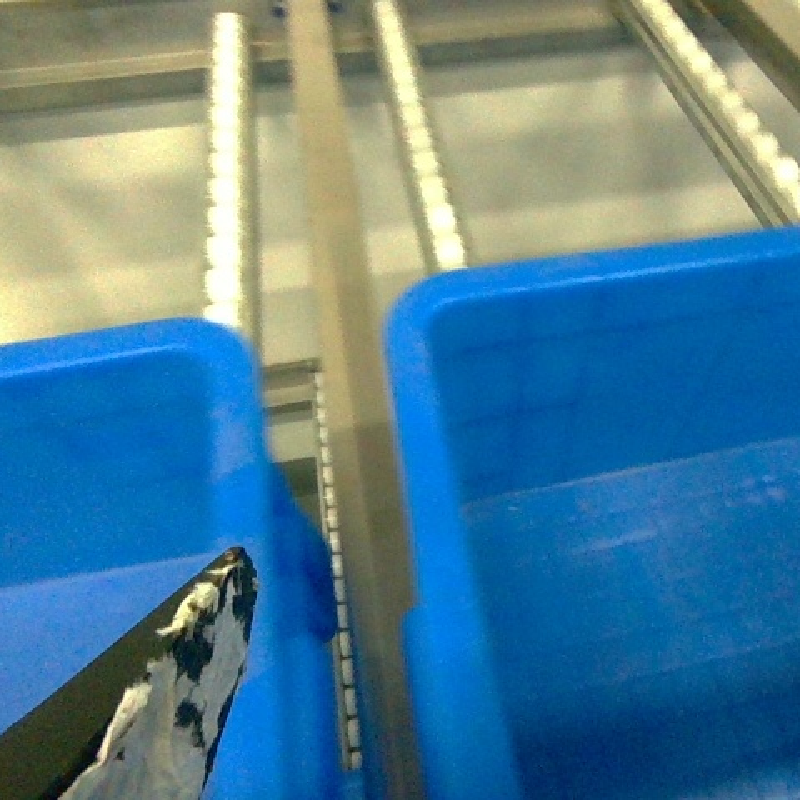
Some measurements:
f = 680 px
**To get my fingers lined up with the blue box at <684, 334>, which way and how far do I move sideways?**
Roughly 0.075 meters right for the blue box at <684, 334>.

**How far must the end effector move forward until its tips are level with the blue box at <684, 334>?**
Still 0.184 meters.

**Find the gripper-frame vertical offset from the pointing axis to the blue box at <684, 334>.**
The TCP, moving up or down in gripper coordinates to center on the blue box at <684, 334>, needs to go 0.041 meters down.

